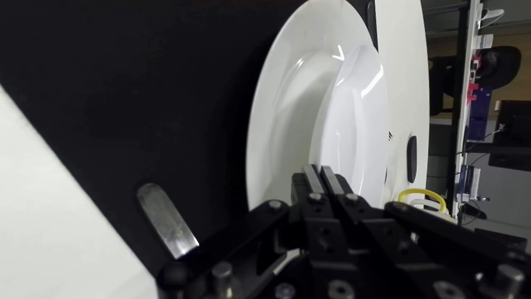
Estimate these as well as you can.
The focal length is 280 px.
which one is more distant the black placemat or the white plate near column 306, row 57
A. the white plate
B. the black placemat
A
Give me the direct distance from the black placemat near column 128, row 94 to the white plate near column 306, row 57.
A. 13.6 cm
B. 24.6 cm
A
